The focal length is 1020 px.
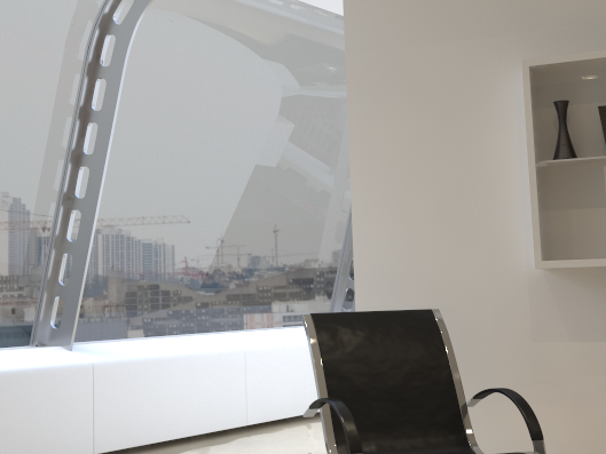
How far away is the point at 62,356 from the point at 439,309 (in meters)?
2.84

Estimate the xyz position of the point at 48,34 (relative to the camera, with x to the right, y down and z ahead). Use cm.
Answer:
(-162, -122, 633)

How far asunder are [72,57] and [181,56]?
992 millimetres

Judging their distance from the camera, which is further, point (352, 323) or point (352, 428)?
point (352, 323)

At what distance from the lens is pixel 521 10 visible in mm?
4679

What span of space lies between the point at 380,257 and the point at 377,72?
903 mm

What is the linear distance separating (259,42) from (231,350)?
2.37 m

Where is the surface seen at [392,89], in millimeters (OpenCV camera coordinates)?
(433, -667, 4909)

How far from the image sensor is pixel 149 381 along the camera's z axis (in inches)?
274

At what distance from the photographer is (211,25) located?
7.33 m

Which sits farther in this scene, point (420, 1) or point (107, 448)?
point (107, 448)

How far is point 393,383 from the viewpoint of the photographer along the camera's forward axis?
423 centimetres

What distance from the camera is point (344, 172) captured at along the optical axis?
30.5ft

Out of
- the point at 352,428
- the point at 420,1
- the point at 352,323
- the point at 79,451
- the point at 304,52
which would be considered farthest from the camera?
the point at 304,52

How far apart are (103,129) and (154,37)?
2.82ft

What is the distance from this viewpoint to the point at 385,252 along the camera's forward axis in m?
4.89

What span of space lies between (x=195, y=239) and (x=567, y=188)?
13.1 ft

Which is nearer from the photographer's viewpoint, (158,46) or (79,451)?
(79,451)

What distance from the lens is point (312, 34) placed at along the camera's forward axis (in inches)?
320

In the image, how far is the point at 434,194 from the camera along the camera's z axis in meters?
4.81

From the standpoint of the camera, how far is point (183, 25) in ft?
23.4

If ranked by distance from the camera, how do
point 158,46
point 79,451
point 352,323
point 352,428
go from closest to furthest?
point 352,428, point 352,323, point 79,451, point 158,46

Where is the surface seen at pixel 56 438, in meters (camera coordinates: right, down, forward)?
(-1.52, 1.30, 6.30)
